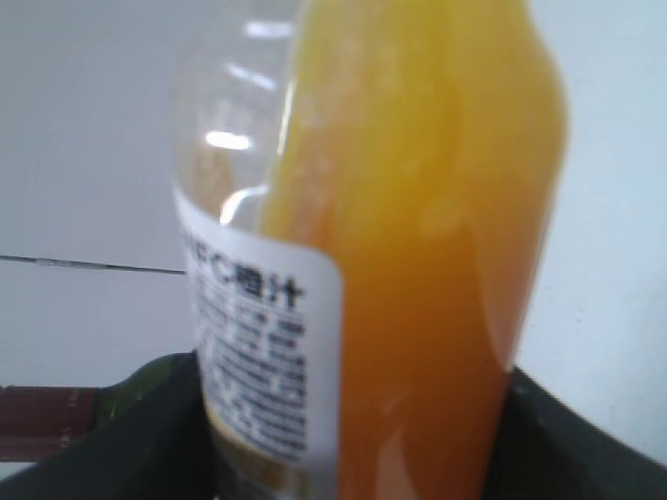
In camera coordinates, point (x=150, y=120) has a depth of 375 mm.
The depth of point (x=581, y=373) is 183 mm.
Judging by eye, point (x=117, y=241) is 382 mm from the camera.
The camera depth at point (x=109, y=449) is 73 mm.
